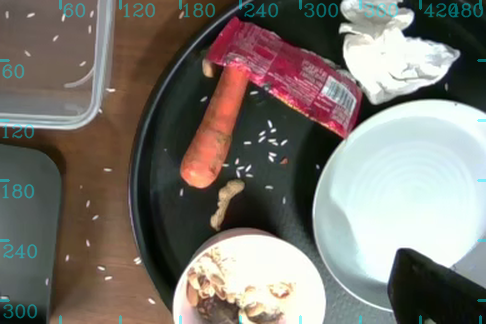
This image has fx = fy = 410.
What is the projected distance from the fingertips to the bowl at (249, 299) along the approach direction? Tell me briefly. Close to 0.171 meters.
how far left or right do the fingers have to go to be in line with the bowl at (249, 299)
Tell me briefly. From here, 0.044 meters right.
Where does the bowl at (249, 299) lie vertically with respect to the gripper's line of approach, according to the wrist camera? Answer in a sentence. Move 0.204 meters down.
